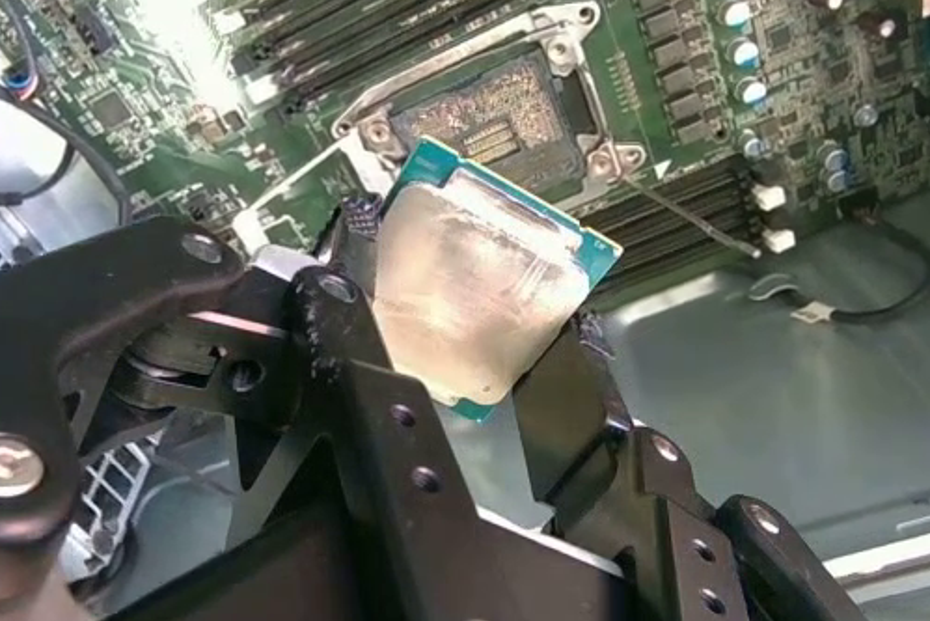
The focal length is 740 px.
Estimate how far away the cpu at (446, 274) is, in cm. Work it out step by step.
Physical size ≈ 4.1 cm
Edges: (376, 233), (553, 337)
Apparent size = √((553 − 376)² + (337 − 233)²) = 205 px
Depth = focal length × physical size / apparent size = 740 × 4.1 / 205 = 14.8 cm
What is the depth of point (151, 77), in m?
0.265
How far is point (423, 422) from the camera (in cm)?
8.9
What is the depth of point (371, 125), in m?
0.267
